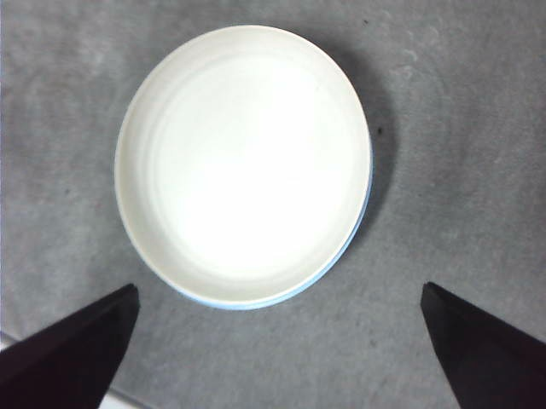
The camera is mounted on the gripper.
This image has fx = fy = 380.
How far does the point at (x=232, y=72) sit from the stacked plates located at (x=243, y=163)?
About 2.9 inches

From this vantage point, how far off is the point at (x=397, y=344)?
About 10.1 inches

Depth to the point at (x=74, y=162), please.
About 14.9 inches

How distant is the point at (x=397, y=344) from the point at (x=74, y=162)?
About 13.1 inches

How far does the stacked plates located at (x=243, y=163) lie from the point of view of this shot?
About 12.2 inches

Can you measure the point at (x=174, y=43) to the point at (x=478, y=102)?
About 10.3 inches

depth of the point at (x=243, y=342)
About 11.7 inches

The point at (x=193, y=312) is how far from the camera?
About 12.4 inches

